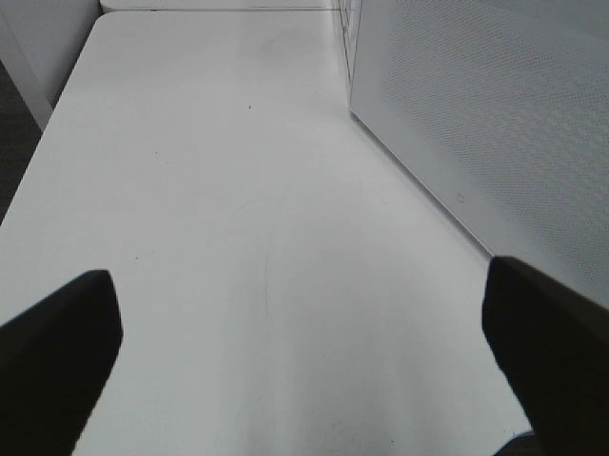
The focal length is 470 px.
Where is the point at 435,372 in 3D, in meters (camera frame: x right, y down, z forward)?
(0.101, 0.126, 0.359)

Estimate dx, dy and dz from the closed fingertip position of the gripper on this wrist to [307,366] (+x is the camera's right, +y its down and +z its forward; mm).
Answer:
(4, 90, 240)

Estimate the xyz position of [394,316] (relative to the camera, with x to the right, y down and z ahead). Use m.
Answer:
(0.075, 0.090, 0.387)

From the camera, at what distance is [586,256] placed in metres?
0.319

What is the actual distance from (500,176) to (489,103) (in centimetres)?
5.7

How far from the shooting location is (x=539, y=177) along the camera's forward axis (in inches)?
13.02

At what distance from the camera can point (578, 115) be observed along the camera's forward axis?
28.6 centimetres

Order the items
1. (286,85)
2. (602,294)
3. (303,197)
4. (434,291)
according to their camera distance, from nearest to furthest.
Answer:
(602,294)
(434,291)
(303,197)
(286,85)

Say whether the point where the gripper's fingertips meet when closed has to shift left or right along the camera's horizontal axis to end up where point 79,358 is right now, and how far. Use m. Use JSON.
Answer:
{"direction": "left", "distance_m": 0.048}

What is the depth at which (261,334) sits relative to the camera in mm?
376

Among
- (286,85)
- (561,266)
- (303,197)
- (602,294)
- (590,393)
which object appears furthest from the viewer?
(286,85)

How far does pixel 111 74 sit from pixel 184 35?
4.65 inches

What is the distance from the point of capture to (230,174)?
1.599 feet

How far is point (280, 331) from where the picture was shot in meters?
0.379

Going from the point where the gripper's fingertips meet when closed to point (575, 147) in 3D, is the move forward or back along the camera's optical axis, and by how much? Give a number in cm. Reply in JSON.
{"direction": "forward", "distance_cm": 17.6}

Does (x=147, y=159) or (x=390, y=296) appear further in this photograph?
(x=147, y=159)

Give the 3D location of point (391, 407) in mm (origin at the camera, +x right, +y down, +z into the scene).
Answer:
(64, 145, 343)

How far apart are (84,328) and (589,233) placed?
313mm

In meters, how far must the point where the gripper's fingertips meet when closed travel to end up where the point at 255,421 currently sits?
0.249

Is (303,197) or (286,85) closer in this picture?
(303,197)

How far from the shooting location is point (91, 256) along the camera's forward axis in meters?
0.423

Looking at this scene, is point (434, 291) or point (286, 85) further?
point (286, 85)

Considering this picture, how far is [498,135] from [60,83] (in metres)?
0.522

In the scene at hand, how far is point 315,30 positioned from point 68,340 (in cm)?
63.0

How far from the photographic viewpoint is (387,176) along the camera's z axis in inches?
19.17

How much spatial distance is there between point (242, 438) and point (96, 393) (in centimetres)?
24.8

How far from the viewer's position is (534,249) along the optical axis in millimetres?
361
